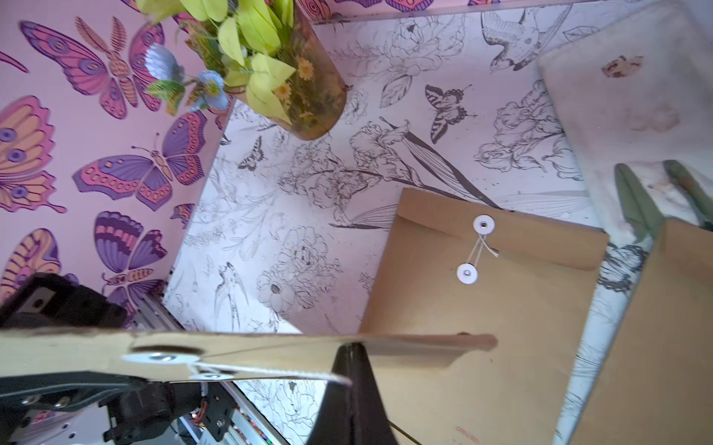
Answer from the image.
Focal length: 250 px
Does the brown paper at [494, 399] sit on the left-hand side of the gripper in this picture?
nope
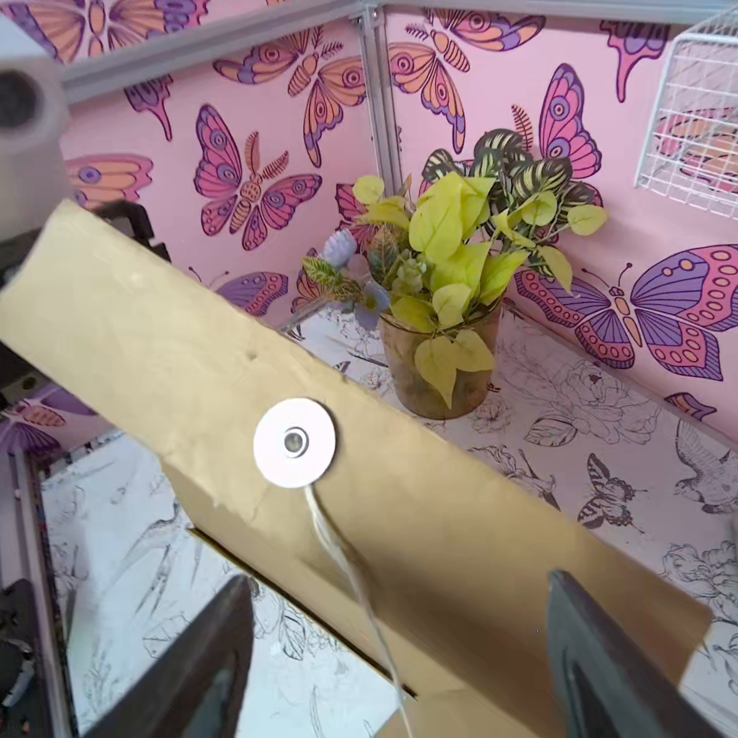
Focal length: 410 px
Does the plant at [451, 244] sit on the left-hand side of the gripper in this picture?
nope
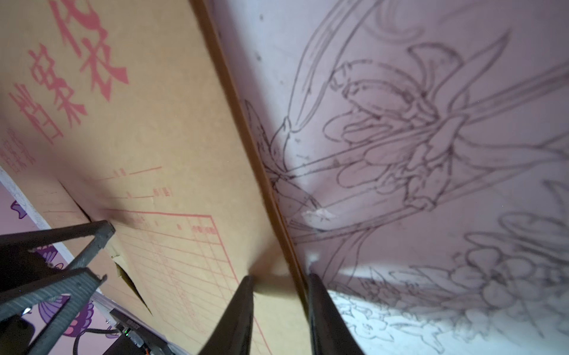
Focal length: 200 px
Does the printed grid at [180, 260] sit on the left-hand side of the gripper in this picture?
yep
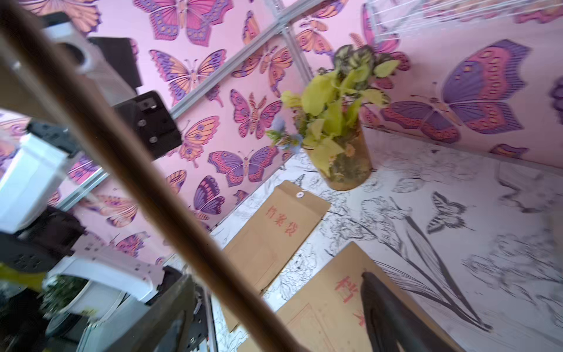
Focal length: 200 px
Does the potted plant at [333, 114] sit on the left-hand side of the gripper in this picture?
nope
